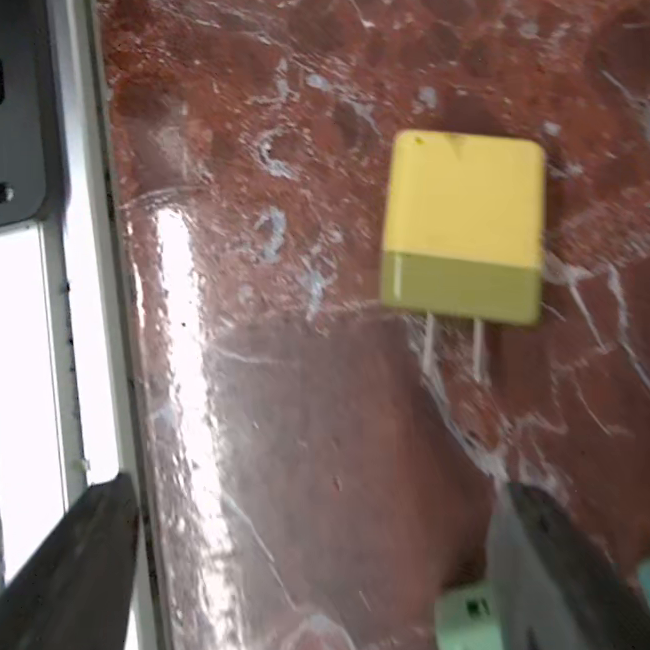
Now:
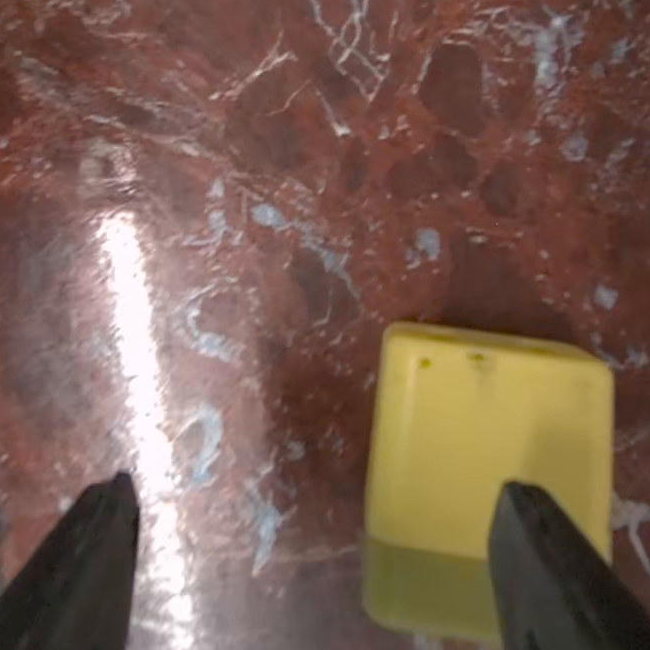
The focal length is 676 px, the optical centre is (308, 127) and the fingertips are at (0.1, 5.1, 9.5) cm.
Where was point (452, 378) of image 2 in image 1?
[436, 149]
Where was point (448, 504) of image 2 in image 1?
[434, 226]
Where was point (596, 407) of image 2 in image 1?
[531, 166]
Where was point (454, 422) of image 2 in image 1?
[438, 177]
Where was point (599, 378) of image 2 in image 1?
[534, 149]
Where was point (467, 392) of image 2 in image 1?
[446, 157]
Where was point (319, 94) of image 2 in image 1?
[352, 1]
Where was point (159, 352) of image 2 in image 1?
[242, 173]
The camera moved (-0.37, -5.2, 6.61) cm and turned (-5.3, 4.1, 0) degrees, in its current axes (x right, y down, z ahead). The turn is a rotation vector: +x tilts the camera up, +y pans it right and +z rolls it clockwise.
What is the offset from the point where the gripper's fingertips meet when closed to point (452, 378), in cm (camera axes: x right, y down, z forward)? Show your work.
Same point in image 1: (436, 149)
Lens distortion: small
With the camera's turn undone = (436, 149) rotated by (5.3, -4.1, 0) degrees = (387, 86)
Disparity in y = 86 − 378 = -292 px
Pixels from centre = 86 − 127 = -41 px
Depth = (focal length × move down − pixels from centre × move ahead) ÷ disparity = (676 × (-5.2) − (-41) × 6.61) ÷ (-292) = (-3515.2 − (-271.01)) ÷ (-292) = -3244.19 ÷ (-292) = 11.1 cm
Right of the camera ≈ 2.4 cm
Down from the camera ≈ 3.8 cm
From the fingertips = (right, down, depth) − fingertips = (2.4, 3.8, 11.1) − (0.1, 5.1, 9.5) = (2.3, -1.3, 1.6) cm
Between the fingers? no
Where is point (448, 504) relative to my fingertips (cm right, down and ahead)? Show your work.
Same point in image 1: (434, 226)
Lens distortion: small
With the camera's turn undone = (434, 226) rotated by (5.3, -4.1, 0) degrees = (384, 162)
Disparity in y = 162 − 504 = -342 px
Pixels from centre = 162 − 127 = 35 px
Depth = (focal length × move down − pixels from centre × move ahead) ÷ disparity = (676 × (-5.2) − 35 × 6.61) ÷ (-342) = (-3515.2 − 231.35) ÷ (-342) = -3746.55 ÷ (-342) = 11.0 cm
Right of the camera ≈ 2.3 cm
Down from the camera ≈ 5.7 cm
From the fingertips = (right, down, depth) − fingertips = (2.3, 5.7, 11.0) − (0.1, 5.1, 9.5) = (2.2, 0.6, 1.5) cm
Between the fingers? maybe
